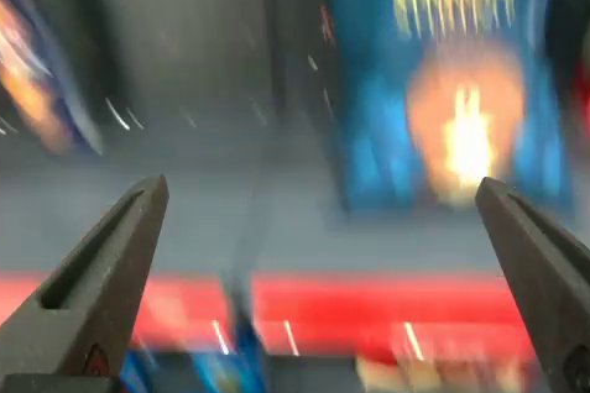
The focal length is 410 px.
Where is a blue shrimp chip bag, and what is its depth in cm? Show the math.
Location: (450, 120)
Endpoints: (345, 94), (555, 90)
Apparent size = sqrt((555 - 345)^2 + (94 - 90)^2) = 210 px
Real size ≈ 15.3 cm
Depth = focal length * real size / apparent size = 410 * 15.3 / 210 = 29.9 cm
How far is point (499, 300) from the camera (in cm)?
27.5
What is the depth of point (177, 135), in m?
0.472
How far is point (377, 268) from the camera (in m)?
0.278
